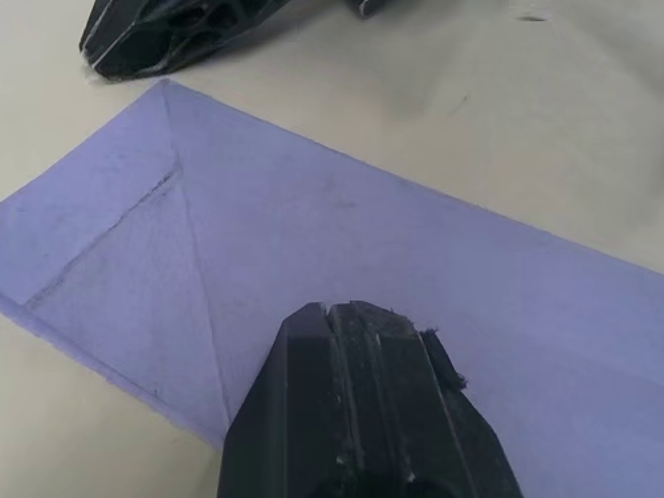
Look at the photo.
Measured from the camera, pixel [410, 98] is 13.5 centimetres away.
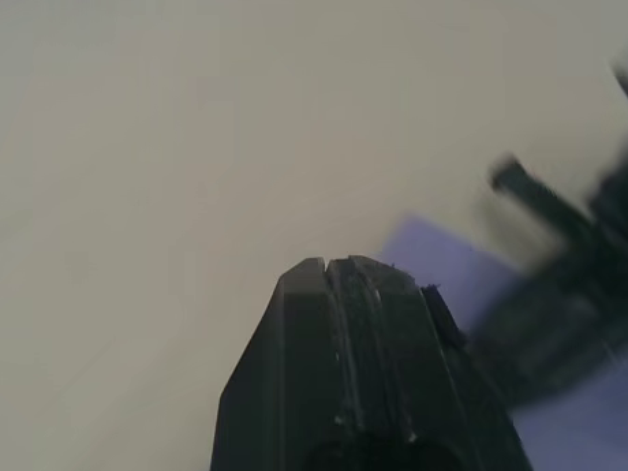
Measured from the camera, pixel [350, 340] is 6.6 centimetres away.
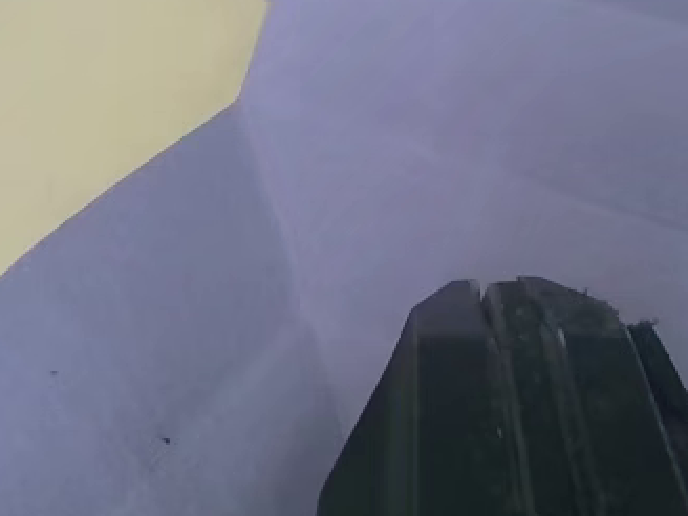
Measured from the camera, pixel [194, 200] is 10.9 centimetres away.
